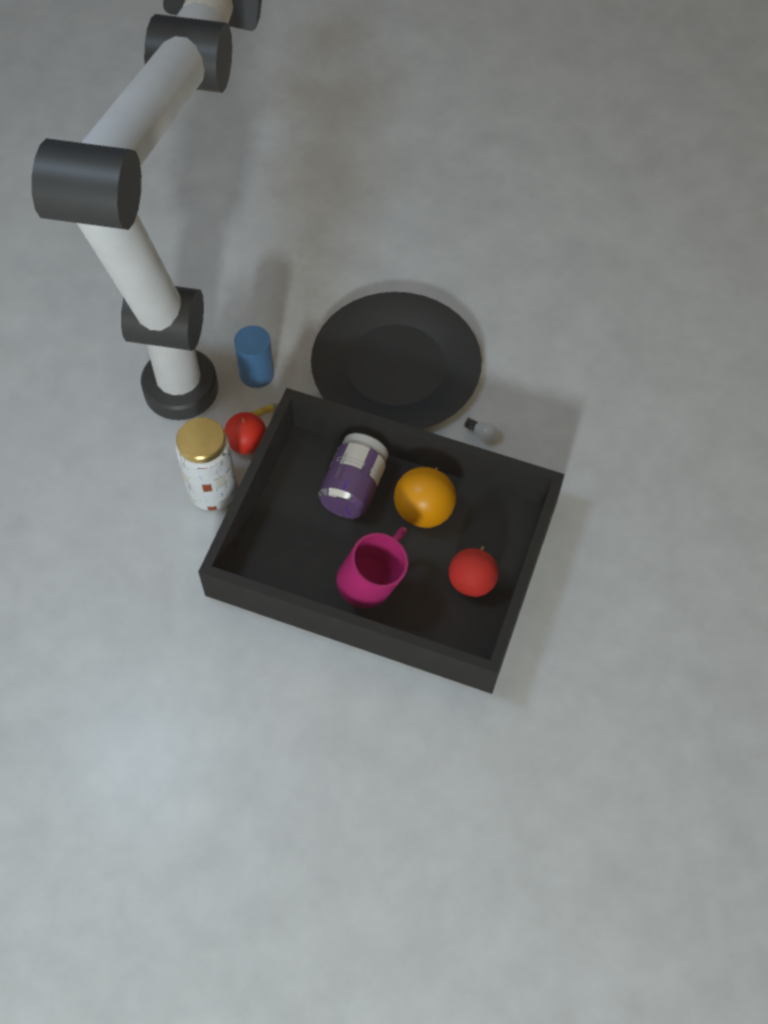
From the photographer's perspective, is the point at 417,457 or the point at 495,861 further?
the point at 417,457

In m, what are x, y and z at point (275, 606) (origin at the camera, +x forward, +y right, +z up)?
(1.594, -0.139, -0.121)

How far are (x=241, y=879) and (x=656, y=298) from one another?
1044mm

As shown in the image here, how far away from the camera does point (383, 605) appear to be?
1.644 metres

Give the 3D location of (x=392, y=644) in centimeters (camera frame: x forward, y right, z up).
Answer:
(156.4, 1.1, -16.7)

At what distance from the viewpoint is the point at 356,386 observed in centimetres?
180.6

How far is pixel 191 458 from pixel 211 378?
0.219 metres

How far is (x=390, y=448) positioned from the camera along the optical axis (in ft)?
5.695

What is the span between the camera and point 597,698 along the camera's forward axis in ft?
5.211

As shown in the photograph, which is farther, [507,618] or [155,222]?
[155,222]

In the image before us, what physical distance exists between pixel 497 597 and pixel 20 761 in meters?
0.642

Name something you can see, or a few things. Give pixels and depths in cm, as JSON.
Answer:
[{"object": "jar", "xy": [206, 463], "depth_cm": 160.4}]

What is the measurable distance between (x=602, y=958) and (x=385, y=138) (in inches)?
51.36

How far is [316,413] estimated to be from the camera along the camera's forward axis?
5.660 ft

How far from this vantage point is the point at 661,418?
1.789m

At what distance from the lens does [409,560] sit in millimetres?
1676

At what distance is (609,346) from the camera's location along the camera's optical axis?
184.8cm

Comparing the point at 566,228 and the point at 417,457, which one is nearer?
the point at 417,457
